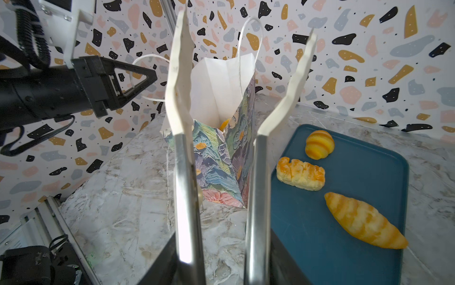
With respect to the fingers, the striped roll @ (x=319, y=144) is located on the right.
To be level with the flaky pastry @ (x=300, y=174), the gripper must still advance 246 millimeters.
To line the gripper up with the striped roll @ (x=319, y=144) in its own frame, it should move 261 millimeters to the right and 112 millimeters down.
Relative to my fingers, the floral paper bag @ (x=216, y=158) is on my left.
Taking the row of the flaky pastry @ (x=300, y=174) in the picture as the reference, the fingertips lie below it.
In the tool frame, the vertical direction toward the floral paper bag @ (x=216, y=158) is down.
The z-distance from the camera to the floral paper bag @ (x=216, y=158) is 285 millimeters.
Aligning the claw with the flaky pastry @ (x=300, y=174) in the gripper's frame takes 188 millimeters to the right and 151 millimeters down.
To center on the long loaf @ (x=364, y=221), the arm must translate right.
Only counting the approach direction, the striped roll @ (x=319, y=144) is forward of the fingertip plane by 314 millimeters.
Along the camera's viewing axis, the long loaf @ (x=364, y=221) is 306 millimeters out.
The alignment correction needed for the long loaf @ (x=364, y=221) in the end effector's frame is 273 millimeters to the right and 179 millimeters down.
